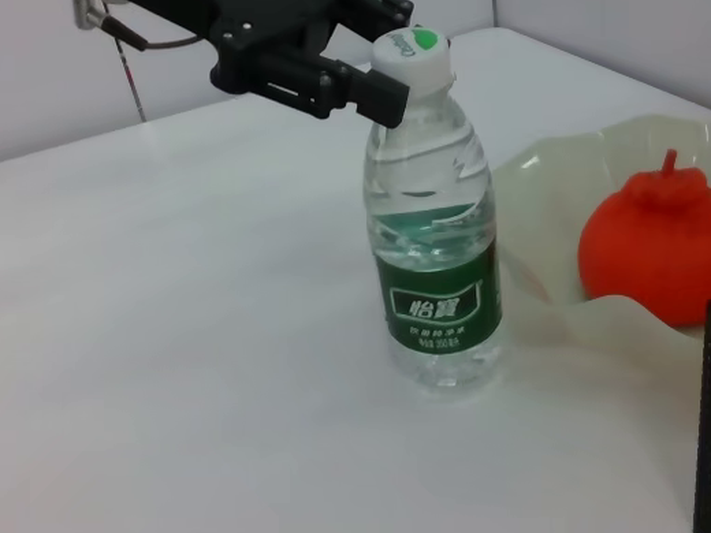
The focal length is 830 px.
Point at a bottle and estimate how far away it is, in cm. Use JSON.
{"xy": [431, 248], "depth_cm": 37.6}
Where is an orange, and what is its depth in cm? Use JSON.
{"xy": [669, 242], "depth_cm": 41.6}
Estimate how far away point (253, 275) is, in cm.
55.2
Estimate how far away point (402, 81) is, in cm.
35.0
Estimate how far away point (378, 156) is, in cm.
37.0
